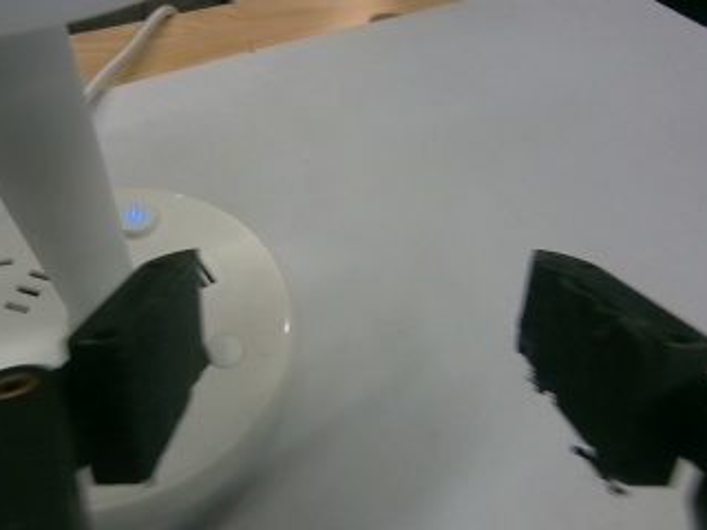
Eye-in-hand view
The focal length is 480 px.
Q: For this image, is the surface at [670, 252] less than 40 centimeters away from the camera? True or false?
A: true
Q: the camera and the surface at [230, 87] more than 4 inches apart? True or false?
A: true
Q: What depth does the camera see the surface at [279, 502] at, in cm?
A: It's 14.8 centimeters away.
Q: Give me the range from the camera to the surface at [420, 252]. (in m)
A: Around 0.223 meters.
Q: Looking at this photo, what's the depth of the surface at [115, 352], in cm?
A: It's roughly 6.4 centimeters from the lens.
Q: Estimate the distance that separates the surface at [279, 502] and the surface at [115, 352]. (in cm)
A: Roughly 10.5 centimeters in a straight line.
